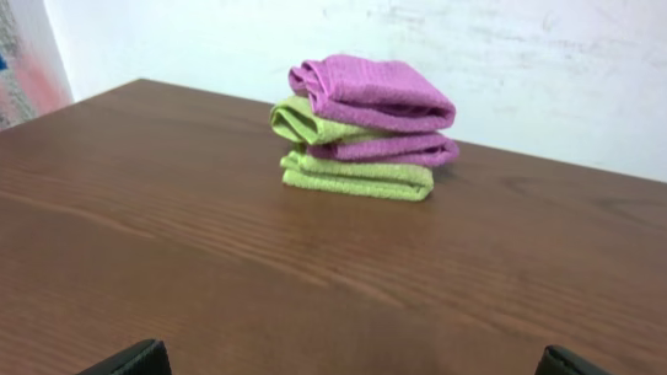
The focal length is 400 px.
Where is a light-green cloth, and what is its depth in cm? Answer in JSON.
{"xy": [383, 180], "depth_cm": 42.6}
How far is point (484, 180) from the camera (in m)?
0.492
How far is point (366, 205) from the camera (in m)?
0.422
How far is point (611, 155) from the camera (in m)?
0.574
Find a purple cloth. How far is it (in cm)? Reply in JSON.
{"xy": [372, 94], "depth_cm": 36.9}
